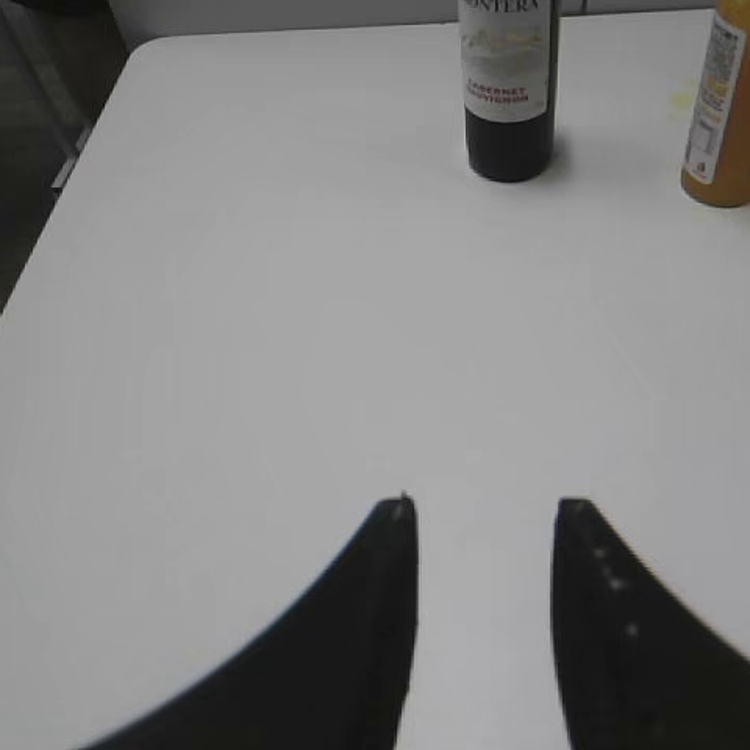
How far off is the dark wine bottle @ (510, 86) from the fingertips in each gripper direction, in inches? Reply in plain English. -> Go 0.8 in right, 2.4 in up and 15.2 in forward.
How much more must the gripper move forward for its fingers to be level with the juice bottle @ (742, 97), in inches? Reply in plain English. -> Estimated 14.1 in.
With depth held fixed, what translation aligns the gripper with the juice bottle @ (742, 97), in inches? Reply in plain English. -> Approximately 5.9 in right and 2.2 in up.
